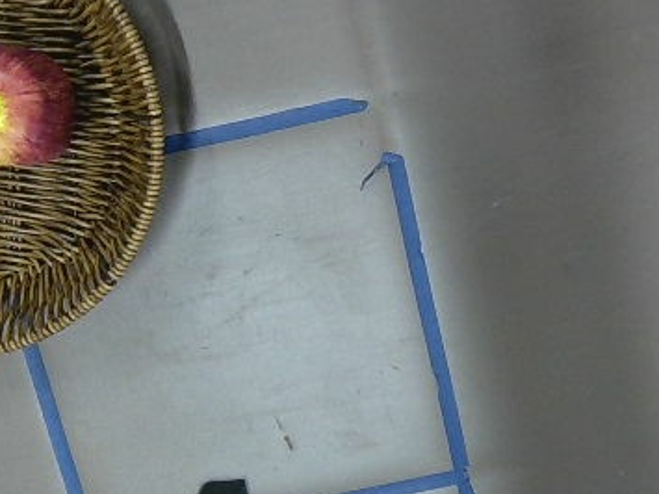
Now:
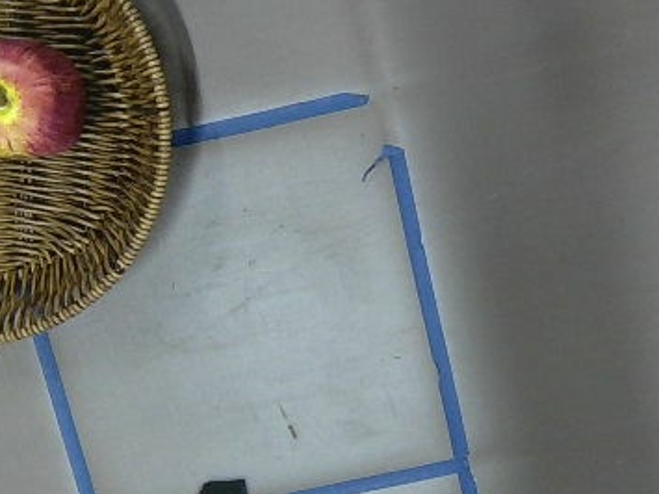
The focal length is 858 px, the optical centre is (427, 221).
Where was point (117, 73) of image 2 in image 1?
[108, 78]
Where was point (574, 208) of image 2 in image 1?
[577, 218]
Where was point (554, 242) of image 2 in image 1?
[556, 252]
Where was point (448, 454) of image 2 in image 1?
[447, 465]
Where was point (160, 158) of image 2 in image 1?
[152, 167]
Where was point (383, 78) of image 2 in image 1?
[382, 84]
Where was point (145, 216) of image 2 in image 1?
[137, 226]
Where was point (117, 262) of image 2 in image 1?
[109, 274]
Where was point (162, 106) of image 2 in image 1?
[154, 114]
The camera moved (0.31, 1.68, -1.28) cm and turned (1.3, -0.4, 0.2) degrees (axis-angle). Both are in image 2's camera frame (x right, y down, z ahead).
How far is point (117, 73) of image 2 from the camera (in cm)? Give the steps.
Same point in image 1: (108, 78)
Lens distortion: small
Corrected for the turn = (108, 78) rotated by (-1.3, 0.4, -0.2) degrees = (115, 99)
Parallax in y = 99 - 73 = 26 px
Pixels from centre = 99 - 221 = -122 px
Depth = (focal length * move down - pixels from centre * move ahead) / parallax = (858 * 1.68 - (-122) * (-1.28)) / 26 = (1441.44 - 156.16) / 26 = 1285.28 / 26 = 49.4 cm
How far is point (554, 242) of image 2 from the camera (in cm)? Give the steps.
Same point in image 1: (556, 252)
Lens distortion: small
Corrected for the turn = (556, 252) rotated by (-1.3, 0.4, -0.2) degrees = (562, 271)
Parallax in y = 271 - 242 = 29 px
Pixels from centre = 271 - 221 = 50 px
Depth = (focal length * move down - pixels from centre * move ahead) / parallax = (858 * 1.68 - 50 * (-1.28)) / 29 = (1441.44 - (-64)) / 29 = 1505.44 / 29 = 51.9 cm
